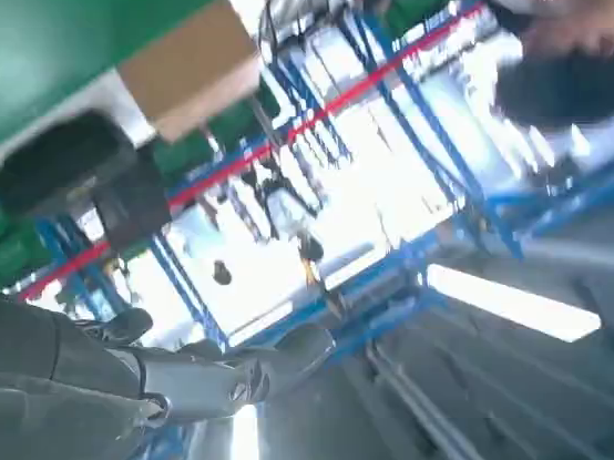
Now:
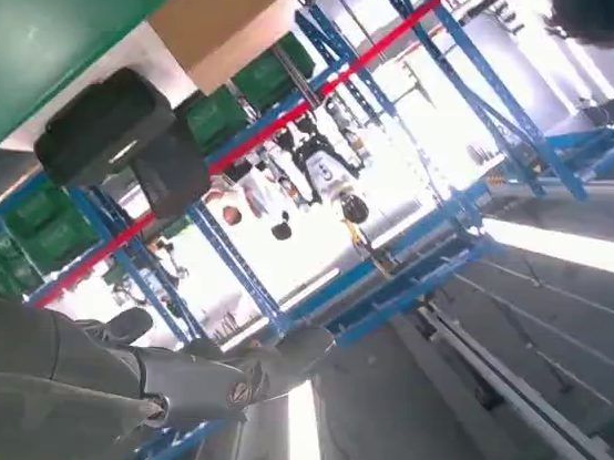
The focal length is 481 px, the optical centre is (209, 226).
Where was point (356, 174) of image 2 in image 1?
[314, 215]
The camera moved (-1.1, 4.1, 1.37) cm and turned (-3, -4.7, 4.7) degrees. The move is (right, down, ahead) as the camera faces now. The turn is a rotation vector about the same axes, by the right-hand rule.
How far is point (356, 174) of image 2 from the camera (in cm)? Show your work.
Same point in image 1: (314, 215)
Lens distortion: small
Without the rotation = (314, 215) rotated by (3, 4.7, -4.7) degrees = (354, 179)
Disparity in y = 179 - 174 = 5 px, too small to triangulate
Estimated depth: about 327.7 cm
